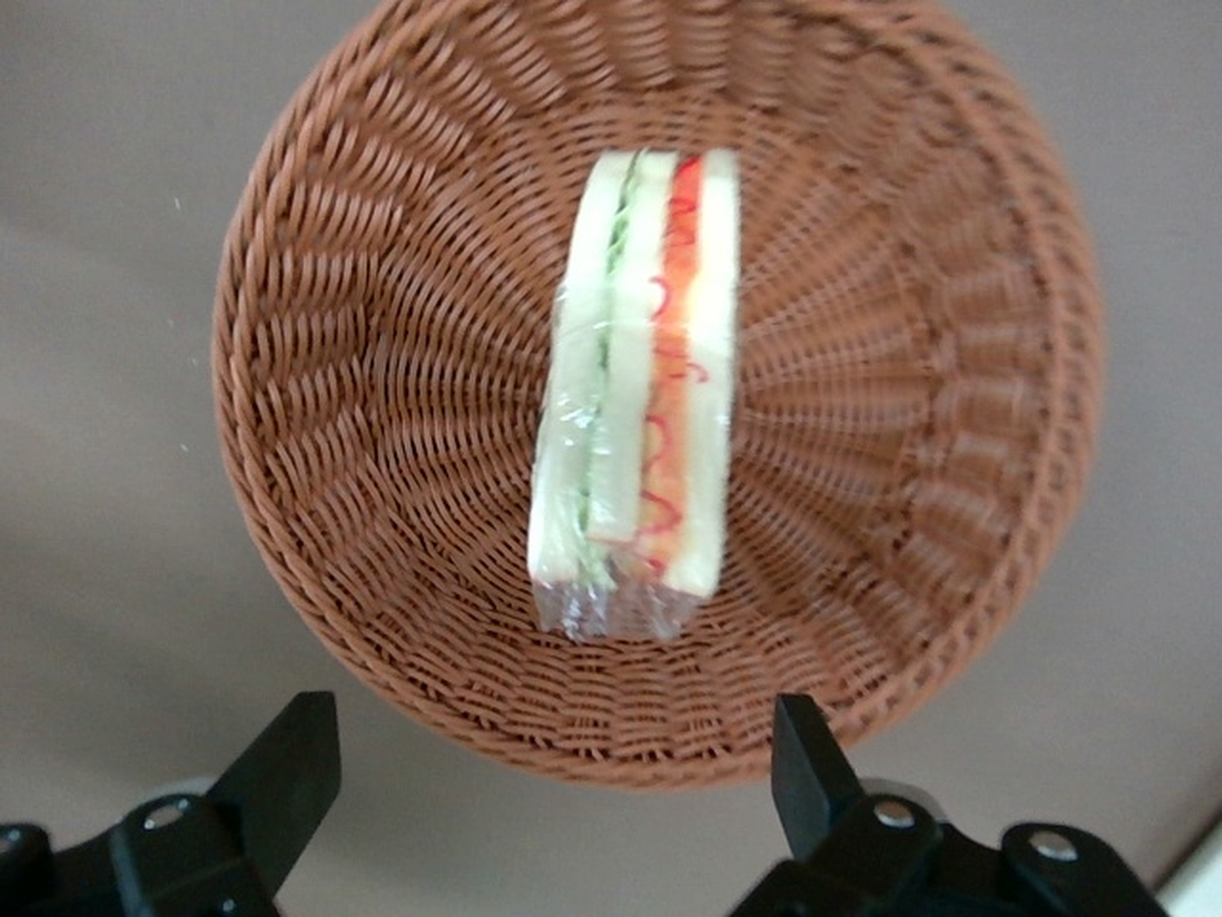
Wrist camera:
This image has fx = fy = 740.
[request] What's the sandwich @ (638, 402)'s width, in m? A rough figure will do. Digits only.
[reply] 0.05
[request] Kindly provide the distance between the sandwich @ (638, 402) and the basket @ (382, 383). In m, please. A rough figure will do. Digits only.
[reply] 0.14
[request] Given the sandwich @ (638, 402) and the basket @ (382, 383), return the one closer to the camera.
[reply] sandwich
